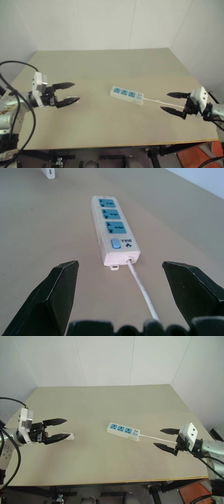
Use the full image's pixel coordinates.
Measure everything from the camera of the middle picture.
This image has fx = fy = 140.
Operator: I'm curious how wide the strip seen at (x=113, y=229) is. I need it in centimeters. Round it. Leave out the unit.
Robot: 6
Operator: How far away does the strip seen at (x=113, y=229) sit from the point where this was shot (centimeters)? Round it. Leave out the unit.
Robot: 23
